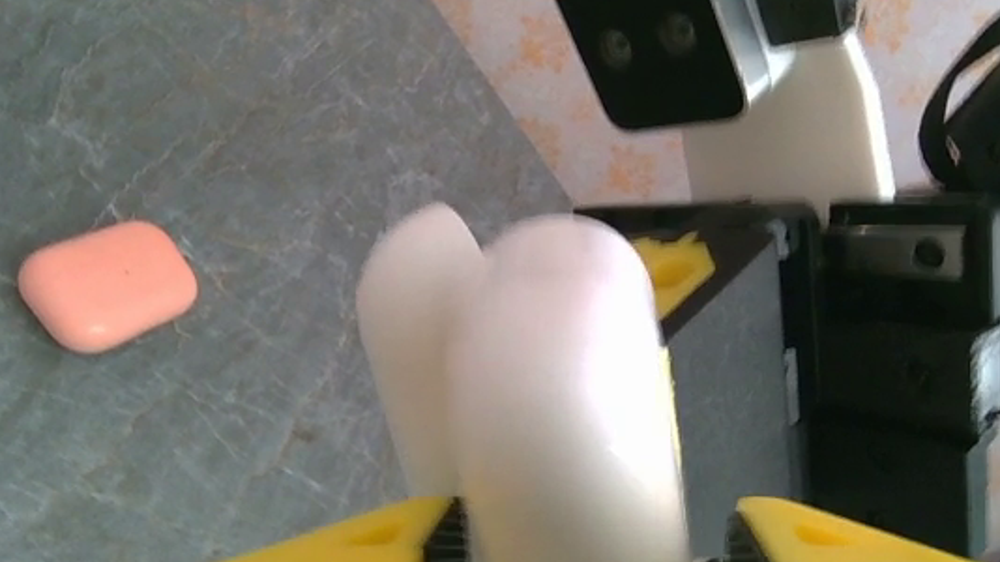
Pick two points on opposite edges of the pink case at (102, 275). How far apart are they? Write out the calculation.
Physical size ≈ 4.4 cm
Edges: (83, 235), (134, 338)
Size in the image = √((134 - 83)² + (338 - 235)²) = 115 px
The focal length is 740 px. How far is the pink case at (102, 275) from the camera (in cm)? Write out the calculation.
Distance = focal length · physical size / size in the image = 740 · 4.4 / 115 = 28.3 cm
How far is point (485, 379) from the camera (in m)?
0.07
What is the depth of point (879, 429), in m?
0.14
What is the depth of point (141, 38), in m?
0.37
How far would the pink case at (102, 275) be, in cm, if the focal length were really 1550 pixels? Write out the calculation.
Distance = focal length · physical size / size in the image = 1550 · 4.4 / 115 = 59.3 cm
